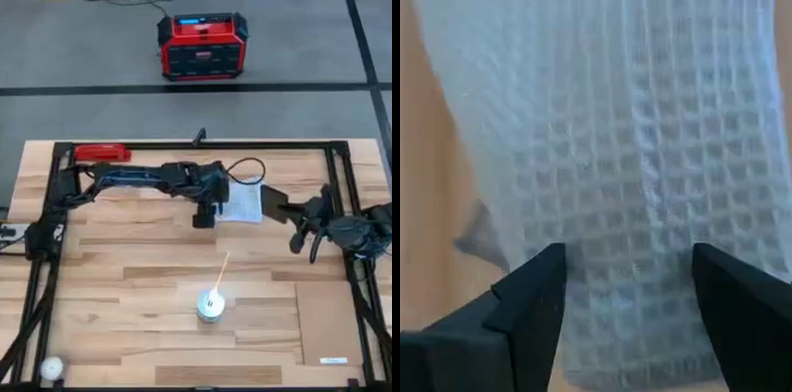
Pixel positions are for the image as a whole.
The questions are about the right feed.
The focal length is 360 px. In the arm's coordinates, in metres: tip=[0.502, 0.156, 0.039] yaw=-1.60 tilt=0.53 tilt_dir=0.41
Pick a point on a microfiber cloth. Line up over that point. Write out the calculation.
Microfiber cloth: pixel (630, 165)
Spot straight below the gripper: (633, 262)
Offset right in the image: about 0.001 m
Offset up in the image: about 0.029 m
Image right, in the arm's axes = (cos(yaw), sin(yaw)) = (cos(-1.60), sin(-1.60)) = (-0.029, -1.000)
Image up, in the arm's axes = (-sin(yaw), cos(yaw)) = (1.000, -0.029)
Move = offset right * image right + offset up * image up = 0.001 * (-0.029, -1.000) + 0.029 * (1.000, -0.029) = (0.029, -0.002) m
Target = tip + move = (0.502, 0.156) + (0.029, -0.002) = (0.531, 0.154) m
Distance to move = sqrt(0.029^2 + (-0.002)^2) = 0.029 m
Lined up before the move (within 0.02 m)? 0.029 >= 0.02, so no
